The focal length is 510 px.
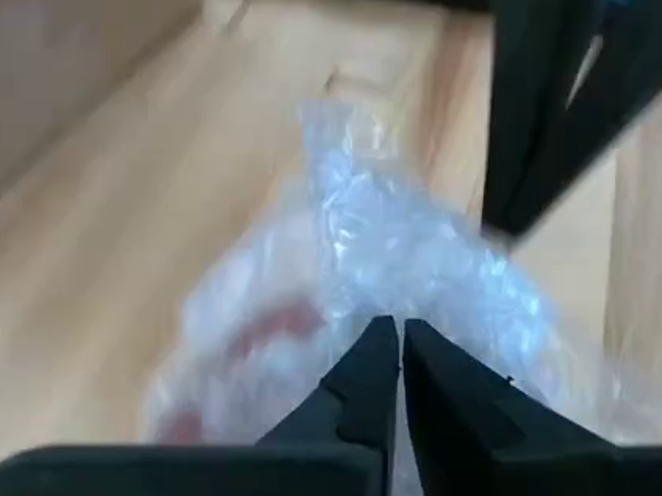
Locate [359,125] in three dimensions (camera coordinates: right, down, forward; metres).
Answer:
(0.017, -0.070, 0.292)

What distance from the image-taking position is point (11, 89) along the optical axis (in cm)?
26.3

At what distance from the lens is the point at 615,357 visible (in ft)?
0.70

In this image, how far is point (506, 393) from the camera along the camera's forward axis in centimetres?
7.0

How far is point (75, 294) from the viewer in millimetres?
248

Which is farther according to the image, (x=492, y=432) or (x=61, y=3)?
(x=61, y=3)

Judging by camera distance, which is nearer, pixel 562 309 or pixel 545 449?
pixel 545 449

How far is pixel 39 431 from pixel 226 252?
10.9 centimetres

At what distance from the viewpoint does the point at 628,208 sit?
0.25 metres

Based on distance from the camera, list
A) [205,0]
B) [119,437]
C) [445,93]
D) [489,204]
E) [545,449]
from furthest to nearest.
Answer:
[205,0]
[445,93]
[119,437]
[489,204]
[545,449]

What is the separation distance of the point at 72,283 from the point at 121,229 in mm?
36

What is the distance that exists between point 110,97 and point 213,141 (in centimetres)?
8.0

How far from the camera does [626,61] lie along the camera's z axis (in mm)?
88

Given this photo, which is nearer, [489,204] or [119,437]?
[489,204]

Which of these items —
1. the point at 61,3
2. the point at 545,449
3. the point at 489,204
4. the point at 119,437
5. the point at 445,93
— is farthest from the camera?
the point at 445,93

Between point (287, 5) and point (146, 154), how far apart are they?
0.15 m

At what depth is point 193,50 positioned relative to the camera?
0.34 metres

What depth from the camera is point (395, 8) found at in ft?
1.15

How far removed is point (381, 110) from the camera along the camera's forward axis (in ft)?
0.98

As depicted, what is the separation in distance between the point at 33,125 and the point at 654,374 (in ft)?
1.10

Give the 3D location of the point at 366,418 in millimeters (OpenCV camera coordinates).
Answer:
(5, 22, 64)

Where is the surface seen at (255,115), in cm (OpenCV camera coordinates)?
(-4.4, -7.8, 30.4)

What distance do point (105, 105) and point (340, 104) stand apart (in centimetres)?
14.3
